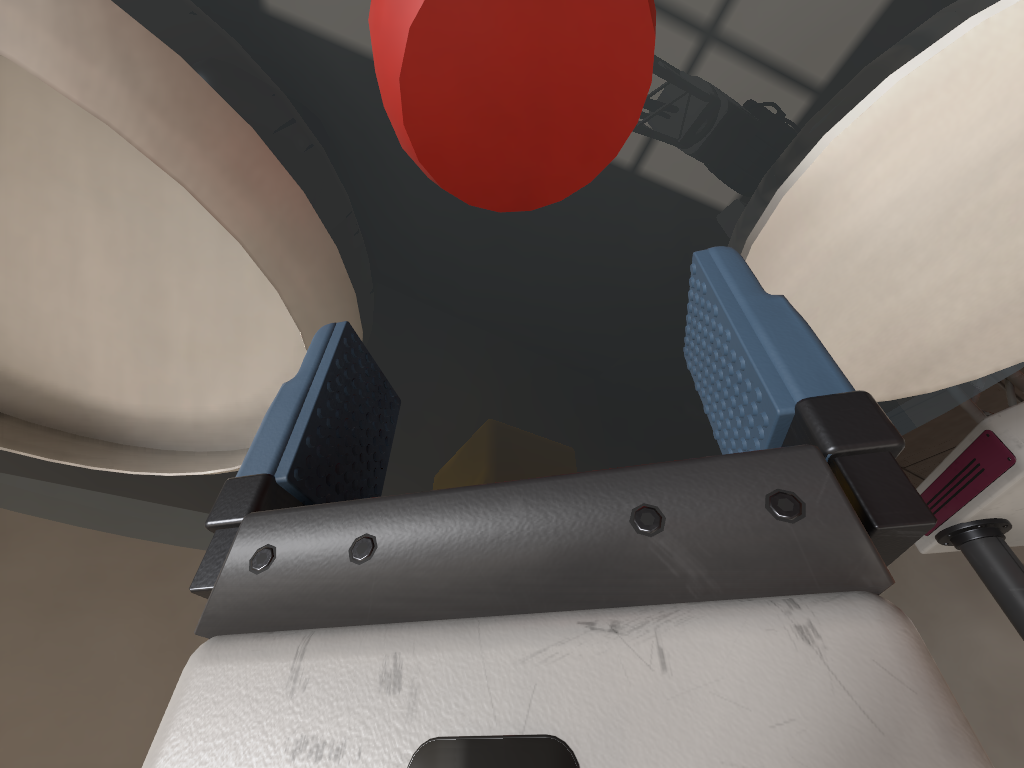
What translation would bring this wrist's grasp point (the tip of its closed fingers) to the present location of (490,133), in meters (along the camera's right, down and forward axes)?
(-0.010, -0.067, 0.010)

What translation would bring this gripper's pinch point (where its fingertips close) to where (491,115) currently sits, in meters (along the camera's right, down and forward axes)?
(-0.010, -0.070, 0.005)

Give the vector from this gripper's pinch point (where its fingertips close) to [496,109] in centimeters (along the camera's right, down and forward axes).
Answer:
(-0.8, -7.1, 0.4)

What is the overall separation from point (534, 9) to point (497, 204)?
5.9 centimetres

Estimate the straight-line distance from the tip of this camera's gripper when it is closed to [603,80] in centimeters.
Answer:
8.4

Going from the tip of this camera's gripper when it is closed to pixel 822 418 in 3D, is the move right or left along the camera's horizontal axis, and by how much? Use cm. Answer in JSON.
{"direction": "right", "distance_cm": 4.7}

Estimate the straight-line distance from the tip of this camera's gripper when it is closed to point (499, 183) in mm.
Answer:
65

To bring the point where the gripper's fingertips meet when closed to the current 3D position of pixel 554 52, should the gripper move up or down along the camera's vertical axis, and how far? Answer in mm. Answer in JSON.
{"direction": "up", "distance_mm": 82}

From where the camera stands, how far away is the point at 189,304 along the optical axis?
26.8cm

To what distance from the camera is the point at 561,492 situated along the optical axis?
66 mm

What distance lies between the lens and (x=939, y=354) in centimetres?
29.1

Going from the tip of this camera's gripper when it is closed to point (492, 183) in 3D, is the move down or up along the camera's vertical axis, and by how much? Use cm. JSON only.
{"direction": "up", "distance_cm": 5.8}

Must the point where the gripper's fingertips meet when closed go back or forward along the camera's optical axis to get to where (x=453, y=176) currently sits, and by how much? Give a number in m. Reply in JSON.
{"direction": "forward", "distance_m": 0.020}

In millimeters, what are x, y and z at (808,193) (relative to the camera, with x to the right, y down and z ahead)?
(144, -93, 210)

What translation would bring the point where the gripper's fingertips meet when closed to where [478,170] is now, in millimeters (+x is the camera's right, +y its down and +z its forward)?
(-15, -60, 20)

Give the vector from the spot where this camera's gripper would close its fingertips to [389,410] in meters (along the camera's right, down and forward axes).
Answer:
(-0.043, 0.022, 0.009)

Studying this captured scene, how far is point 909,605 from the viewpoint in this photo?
2.375 m

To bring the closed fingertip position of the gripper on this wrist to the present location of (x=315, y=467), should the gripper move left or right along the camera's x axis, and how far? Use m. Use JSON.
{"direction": "left", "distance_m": 0.049}

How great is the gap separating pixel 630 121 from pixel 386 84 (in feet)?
0.263
